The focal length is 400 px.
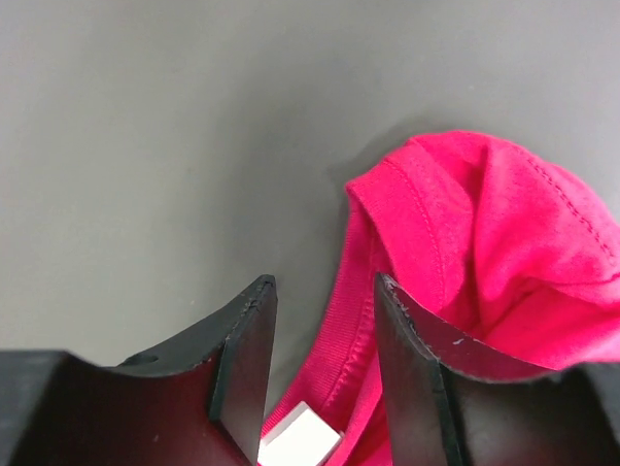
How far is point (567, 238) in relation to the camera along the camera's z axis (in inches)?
4.74

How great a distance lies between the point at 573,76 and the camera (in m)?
0.160

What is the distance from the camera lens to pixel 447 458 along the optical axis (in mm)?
66

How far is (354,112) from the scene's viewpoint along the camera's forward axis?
15.3 centimetres

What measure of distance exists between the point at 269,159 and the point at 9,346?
116 mm

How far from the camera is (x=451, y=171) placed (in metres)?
0.139

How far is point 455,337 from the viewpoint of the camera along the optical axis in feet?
0.283

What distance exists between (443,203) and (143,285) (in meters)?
0.112

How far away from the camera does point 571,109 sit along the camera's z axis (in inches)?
6.32

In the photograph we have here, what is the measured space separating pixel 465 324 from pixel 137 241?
0.419ft

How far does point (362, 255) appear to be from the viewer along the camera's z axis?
151mm

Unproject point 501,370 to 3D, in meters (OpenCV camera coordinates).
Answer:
(0.020, 0.014, 0.041)

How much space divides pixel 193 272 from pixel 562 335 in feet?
0.423

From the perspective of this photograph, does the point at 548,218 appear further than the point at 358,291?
No

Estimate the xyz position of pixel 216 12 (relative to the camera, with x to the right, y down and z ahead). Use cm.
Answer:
(-3.4, -8.0, 14.6)

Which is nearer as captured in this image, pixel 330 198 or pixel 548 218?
pixel 548 218

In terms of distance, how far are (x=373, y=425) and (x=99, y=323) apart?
4.26 inches

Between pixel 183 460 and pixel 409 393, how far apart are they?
0.154 feet

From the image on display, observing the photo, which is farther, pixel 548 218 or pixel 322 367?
pixel 322 367

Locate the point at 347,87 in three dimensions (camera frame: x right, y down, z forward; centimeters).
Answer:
(1.4, -5.5, 15.2)

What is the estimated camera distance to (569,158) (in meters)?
0.162
